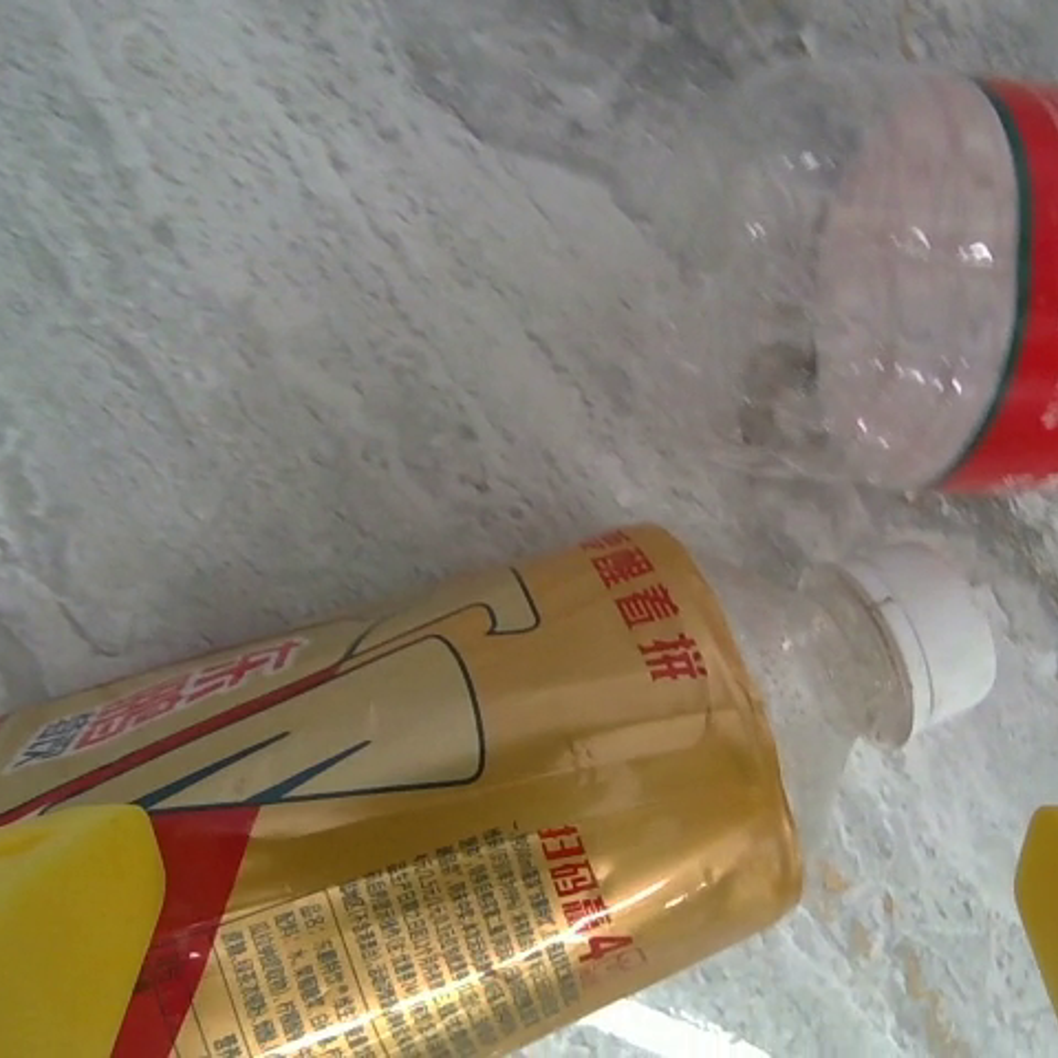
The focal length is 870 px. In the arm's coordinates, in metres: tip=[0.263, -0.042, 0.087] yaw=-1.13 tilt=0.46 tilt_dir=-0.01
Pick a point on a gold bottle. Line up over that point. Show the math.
Gold bottle: pixel (411, 814)
Spot straight below the gripper: (565, 814)
Gap right in the image ≈ -0.018 m
Gap up in the image ≈ 0.001 m
Image right, in the arm's axes = (cos(yaw), sin(yaw)) = (cos(-1.13), sin(-1.13)) = (0.427, -0.904)
Image up, in the arm's axes = (-sin(yaw), cos(yaw)) = (0.904, 0.427)
Move = gap right × image right + gap up × image up = -0.018 × (0.427, -0.904) + 0.001 × (0.904, 0.427) = (-0.007, 0.017) m
Target = tip + move = (0.263, -0.042) + (-0.007, 0.017) = (0.256, -0.025) m
Distance to move = √((-0.007)² + 0.017²) = 0.018 m
Lined up before the move (within 0.02 m)? 0.018 < 0.02, so yes
